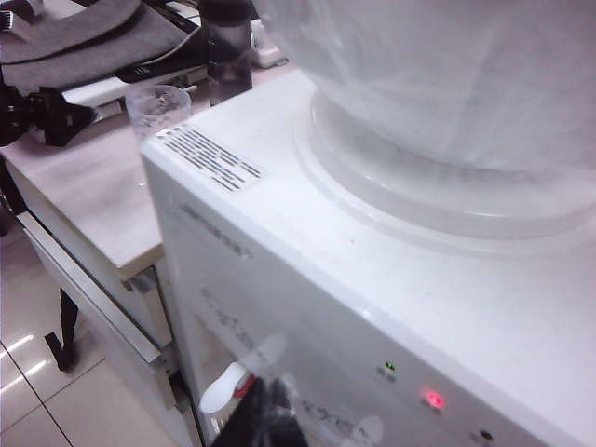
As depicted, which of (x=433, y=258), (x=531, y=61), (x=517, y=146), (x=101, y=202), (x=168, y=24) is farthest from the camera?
(x=168, y=24)

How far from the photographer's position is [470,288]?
20.4 centimetres

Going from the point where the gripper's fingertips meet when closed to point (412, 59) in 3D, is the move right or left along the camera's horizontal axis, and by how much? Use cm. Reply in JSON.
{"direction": "right", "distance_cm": 4.6}

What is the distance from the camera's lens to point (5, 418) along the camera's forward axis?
1.066m

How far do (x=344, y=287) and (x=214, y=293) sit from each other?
0.440 ft

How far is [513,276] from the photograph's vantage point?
0.690 feet

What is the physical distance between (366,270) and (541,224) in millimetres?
96

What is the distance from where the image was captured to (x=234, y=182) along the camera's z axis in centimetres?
25.3

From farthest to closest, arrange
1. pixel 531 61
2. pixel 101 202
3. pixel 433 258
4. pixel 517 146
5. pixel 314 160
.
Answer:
pixel 101 202 → pixel 314 160 → pixel 433 258 → pixel 517 146 → pixel 531 61

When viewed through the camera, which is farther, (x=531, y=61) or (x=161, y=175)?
(x=161, y=175)

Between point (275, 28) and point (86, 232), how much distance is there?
15.65 inches

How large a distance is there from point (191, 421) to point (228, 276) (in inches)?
23.48

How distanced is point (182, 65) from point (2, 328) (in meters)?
1.055

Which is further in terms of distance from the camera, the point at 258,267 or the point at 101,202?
the point at 101,202

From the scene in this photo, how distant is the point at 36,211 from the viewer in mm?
718

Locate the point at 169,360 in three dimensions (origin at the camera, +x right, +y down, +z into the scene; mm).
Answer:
(-206, 212, 651)

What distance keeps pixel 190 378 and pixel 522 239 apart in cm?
59.8

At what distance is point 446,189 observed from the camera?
22.5 centimetres

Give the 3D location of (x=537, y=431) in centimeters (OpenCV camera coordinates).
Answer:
(9.1, 8.1, 16.4)

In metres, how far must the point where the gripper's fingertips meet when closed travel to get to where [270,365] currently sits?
0.212

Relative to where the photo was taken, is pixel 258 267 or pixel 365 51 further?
pixel 258 267

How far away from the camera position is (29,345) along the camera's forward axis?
1219 mm

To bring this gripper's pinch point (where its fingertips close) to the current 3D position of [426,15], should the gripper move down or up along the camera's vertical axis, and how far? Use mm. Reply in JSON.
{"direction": "up", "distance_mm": 101}

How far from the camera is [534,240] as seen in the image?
0.225 meters

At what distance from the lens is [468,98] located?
0.501 feet

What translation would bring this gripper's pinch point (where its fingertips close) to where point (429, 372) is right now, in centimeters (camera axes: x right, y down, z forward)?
(6.4, 2.8, 8.9)

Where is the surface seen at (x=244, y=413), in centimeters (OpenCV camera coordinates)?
(-1.2, 3.7, 8.4)
